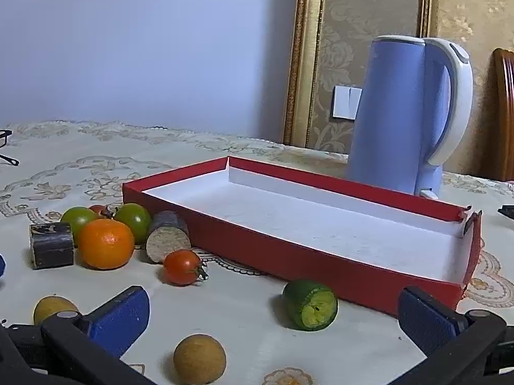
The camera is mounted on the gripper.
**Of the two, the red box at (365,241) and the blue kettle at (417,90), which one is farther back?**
blue kettle

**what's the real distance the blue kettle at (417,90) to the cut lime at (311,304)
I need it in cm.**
37.6

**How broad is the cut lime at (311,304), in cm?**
3.1

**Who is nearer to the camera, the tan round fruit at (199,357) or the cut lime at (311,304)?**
tan round fruit

